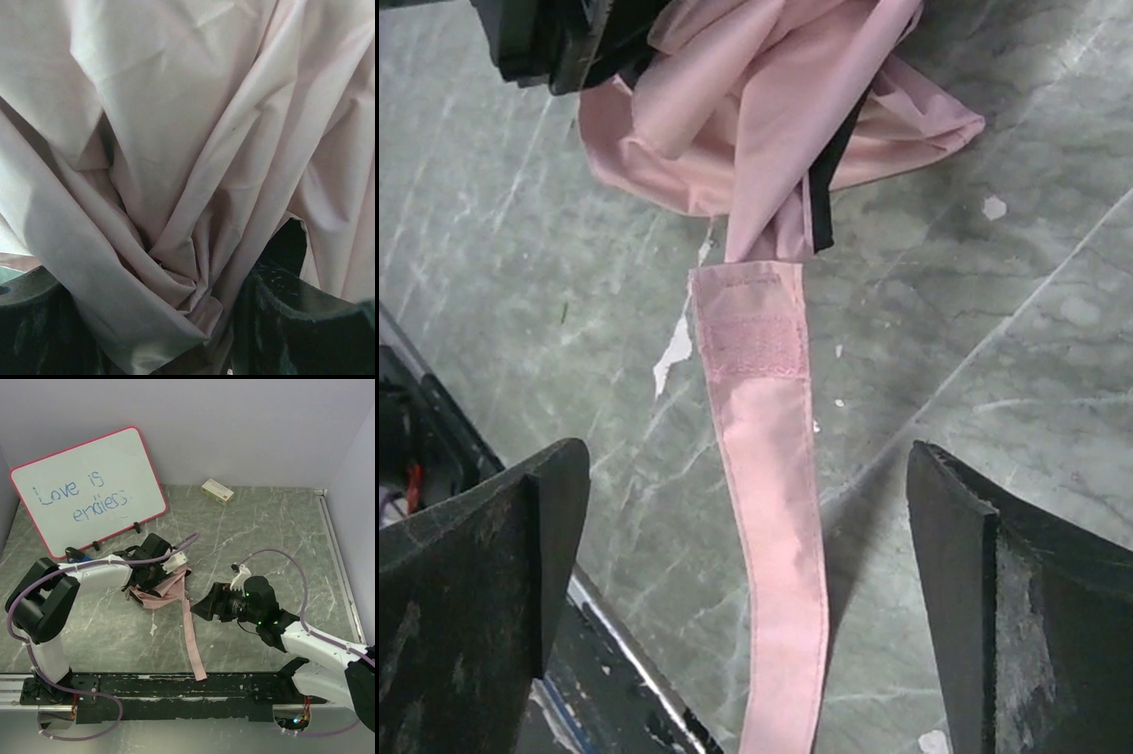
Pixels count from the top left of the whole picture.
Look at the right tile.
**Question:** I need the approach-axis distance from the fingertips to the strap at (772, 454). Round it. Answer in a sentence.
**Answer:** Along where the gripper points, the separation between its tips and the strap at (772, 454) is 3 cm.

